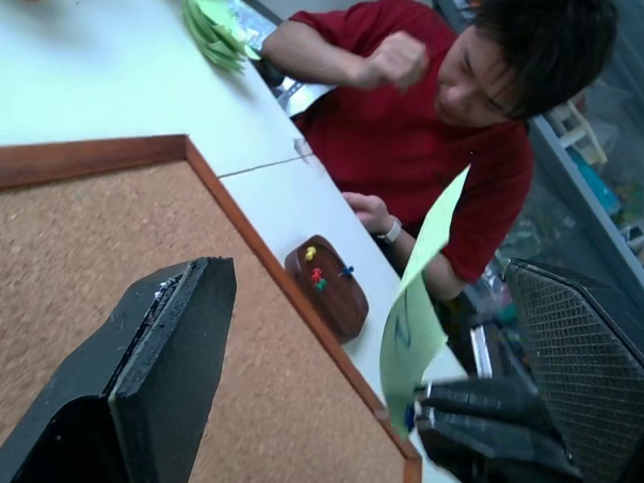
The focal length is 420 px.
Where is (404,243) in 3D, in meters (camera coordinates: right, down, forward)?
(0.152, 0.004, 0.778)

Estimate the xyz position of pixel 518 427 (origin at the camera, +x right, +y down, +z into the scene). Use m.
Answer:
(0.054, 0.051, 0.114)

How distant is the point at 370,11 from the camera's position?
2.635 ft

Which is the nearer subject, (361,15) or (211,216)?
(211,216)

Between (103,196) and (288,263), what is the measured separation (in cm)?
14.5

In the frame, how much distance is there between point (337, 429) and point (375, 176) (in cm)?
64.0

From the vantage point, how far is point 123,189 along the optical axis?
0.221m

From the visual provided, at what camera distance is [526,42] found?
20.42 inches

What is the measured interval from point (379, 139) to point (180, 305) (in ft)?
2.605

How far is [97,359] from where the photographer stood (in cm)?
6.0

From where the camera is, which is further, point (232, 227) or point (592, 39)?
point (592, 39)

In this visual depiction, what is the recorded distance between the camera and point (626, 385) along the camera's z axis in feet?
0.205

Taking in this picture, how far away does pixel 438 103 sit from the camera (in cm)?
76.8

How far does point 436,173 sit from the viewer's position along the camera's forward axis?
2.670 ft

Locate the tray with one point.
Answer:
(328, 287)

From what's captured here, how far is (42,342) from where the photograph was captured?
5.69 inches

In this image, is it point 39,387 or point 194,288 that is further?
point 39,387

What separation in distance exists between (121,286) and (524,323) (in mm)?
161
